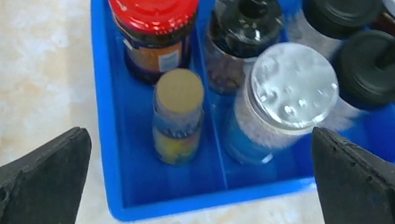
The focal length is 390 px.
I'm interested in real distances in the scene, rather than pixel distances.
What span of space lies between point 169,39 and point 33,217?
0.658ft

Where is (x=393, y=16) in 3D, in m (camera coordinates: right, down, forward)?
(0.178, -0.087, 0.343)

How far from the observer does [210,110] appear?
1.224ft

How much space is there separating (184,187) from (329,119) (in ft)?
0.485

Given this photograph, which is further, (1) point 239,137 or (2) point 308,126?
(1) point 239,137

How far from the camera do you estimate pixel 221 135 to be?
37.7 cm

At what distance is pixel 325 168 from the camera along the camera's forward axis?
133mm

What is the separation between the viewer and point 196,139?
306 mm

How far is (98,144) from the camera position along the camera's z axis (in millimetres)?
378

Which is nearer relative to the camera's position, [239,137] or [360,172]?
[360,172]

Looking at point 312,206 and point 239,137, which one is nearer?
point 239,137

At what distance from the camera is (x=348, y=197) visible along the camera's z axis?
114 millimetres

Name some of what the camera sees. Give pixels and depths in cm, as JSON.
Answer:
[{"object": "blue tray", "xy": [116, 141], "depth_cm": 29.7}, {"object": "silver-capped bottle", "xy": [293, 86], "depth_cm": 24.2}, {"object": "small yellow-capped bottle", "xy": [180, 96], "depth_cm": 23.4}]

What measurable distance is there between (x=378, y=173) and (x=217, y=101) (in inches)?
11.76

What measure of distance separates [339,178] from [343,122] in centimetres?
24.2

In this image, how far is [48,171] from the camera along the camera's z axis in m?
0.109

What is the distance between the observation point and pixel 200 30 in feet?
1.163

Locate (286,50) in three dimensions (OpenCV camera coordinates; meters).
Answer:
(0.058, -0.040, 0.248)
